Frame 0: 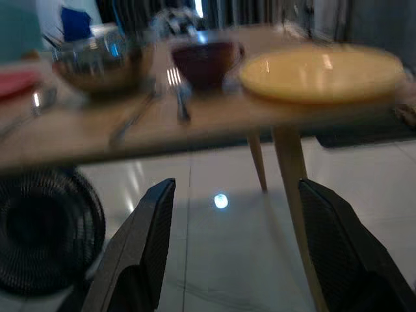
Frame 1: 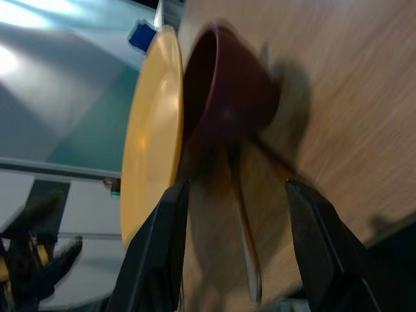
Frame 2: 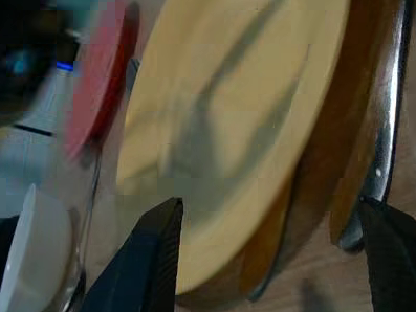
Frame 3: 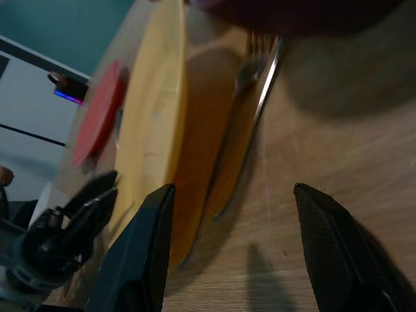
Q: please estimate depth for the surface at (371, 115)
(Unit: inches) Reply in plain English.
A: The surface at (371, 115) has a depth from the camera of 4.4 inches.
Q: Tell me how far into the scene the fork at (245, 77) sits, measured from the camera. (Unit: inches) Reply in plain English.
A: The camera sees the fork at (245, 77) at a depth of 7.2 inches.
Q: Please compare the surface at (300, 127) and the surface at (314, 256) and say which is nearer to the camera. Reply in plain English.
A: Weighing the surface at (300, 127) against the surface at (314, 256) for camera distance, the nearer is the surface at (314, 256).
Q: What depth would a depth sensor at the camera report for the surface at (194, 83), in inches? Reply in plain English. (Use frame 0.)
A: The surface at (194, 83) sits 15.6 inches from the camera.
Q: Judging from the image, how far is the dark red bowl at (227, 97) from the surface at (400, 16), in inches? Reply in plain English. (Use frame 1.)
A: In the real scene, the dark red bowl at (227, 97) and the surface at (400, 16) are separated by 4.0 inches, point to point.
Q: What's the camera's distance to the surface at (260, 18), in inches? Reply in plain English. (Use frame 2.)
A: The estimated depth of the surface at (260, 18) from the camera is 8.1 inches.
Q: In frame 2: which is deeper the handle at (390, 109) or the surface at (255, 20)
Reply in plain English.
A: From the camera's viewpoint, the farther of the handle at (390, 109) and the surface at (255, 20) is the surface at (255, 20).
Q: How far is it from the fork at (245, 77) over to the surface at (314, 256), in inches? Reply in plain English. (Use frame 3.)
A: Measured in 3D, the distance from the fork at (245, 77) to the surface at (314, 256) is 4.9 inches.
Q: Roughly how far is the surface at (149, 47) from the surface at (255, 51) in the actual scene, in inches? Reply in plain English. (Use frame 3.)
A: The distance separating the surface at (149, 47) and the surface at (255, 51) is roughly 4.2 inches.
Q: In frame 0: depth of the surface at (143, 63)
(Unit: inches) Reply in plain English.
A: The surface at (143, 63) lies at roughly 16.8 inches from the camera.
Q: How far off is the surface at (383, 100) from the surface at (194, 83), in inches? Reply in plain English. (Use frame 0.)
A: Straight-line distance, the surface at (194, 83) to the surface at (383, 100): 9.6 inches.
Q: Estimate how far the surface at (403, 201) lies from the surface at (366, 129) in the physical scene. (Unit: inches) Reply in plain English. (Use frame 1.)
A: Straight-line distance, the surface at (366, 129) to the surface at (403, 201): 1.6 inches.
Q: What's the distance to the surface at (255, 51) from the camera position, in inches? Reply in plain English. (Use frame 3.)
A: Along the camera's viewing axis, the surface at (255, 51) is 7.2 inches out.
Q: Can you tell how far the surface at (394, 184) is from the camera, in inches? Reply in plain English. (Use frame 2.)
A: The distance between the lens and the surface at (394, 184) is 4.6 inches.
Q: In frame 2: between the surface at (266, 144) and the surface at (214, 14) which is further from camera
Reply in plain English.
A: Comparing the surface at (266, 144) with the surface at (214, 14), the object at greater depth is the surface at (214, 14).
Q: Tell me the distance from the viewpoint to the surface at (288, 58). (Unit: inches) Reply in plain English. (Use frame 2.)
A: The surface at (288, 58) sits 6.9 inches from the camera.
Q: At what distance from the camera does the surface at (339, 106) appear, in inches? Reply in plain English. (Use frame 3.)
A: The surface at (339, 106) sits 4.9 inches from the camera.
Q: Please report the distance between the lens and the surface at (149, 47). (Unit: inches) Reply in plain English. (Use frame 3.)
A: The depth of the surface at (149, 47) is 9.8 inches.
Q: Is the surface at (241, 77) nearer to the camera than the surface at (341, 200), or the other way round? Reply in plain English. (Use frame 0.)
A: Between the surface at (341, 200) and the surface at (241, 77), the lens is nearest to the surface at (341, 200).
